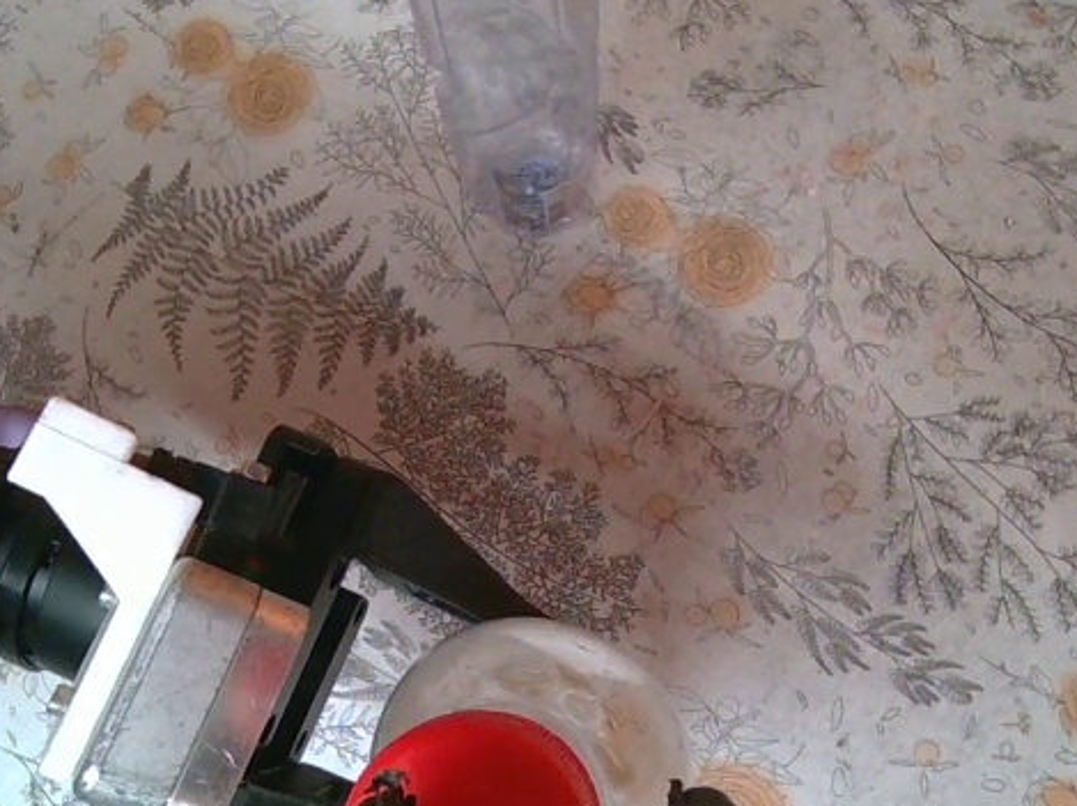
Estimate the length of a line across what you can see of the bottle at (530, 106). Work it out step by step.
Actual size ≈ 5.3 cm
Opposite edges: (442, 106), (595, 106)
Apparent size = 595 - 442 = 153 px
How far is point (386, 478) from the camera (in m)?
0.219
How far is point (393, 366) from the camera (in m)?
0.371
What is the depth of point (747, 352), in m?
0.357
